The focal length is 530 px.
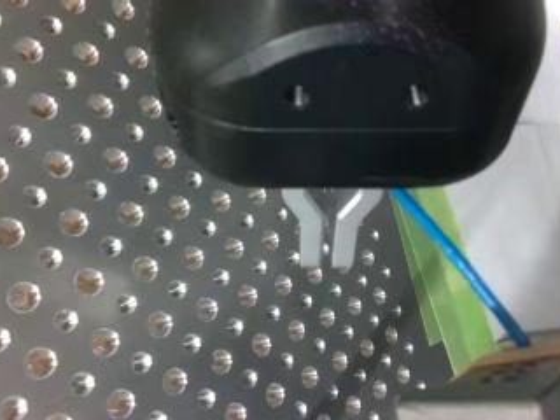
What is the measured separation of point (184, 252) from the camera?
19.6 cm

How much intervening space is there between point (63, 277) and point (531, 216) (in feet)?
1.155

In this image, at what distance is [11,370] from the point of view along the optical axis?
15.0 centimetres

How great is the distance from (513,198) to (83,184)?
320mm

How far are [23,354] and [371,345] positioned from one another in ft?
0.476

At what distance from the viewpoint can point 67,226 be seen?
17.2cm

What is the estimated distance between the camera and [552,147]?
473mm

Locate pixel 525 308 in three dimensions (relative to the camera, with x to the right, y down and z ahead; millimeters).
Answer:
(167, 67, 358)

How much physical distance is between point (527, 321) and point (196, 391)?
0.261 m

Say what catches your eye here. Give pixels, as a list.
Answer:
- blue cable [457,261]

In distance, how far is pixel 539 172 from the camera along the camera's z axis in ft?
1.445

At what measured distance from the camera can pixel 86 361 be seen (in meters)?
0.163

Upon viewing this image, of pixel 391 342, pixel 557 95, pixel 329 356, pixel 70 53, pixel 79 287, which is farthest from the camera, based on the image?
pixel 557 95

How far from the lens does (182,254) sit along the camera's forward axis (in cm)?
19.5

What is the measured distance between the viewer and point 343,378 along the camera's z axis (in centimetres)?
22.3

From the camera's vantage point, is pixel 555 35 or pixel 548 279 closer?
pixel 548 279

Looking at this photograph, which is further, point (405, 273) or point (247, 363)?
point (405, 273)

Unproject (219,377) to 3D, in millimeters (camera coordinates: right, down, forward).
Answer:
(-22, 60, 189)
